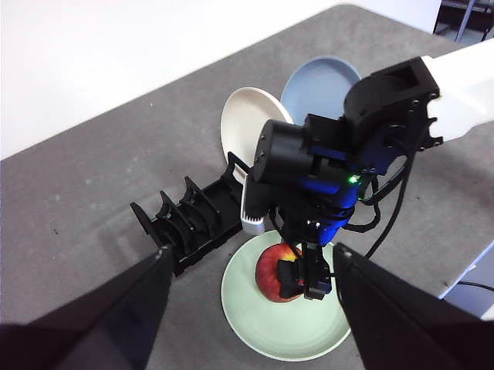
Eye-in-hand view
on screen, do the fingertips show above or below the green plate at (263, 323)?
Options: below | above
above
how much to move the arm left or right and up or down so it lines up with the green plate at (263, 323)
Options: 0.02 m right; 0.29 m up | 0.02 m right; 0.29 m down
0.02 m right; 0.29 m down
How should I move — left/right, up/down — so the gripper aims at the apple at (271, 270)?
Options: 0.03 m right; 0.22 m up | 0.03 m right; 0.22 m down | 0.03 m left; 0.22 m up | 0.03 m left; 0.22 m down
0.03 m right; 0.22 m down
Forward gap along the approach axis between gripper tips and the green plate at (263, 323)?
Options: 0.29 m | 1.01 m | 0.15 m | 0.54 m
0.29 m
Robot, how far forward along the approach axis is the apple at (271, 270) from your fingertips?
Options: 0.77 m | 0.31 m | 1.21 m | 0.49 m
0.31 m
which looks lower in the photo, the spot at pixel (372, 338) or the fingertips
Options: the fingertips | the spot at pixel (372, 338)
the spot at pixel (372, 338)
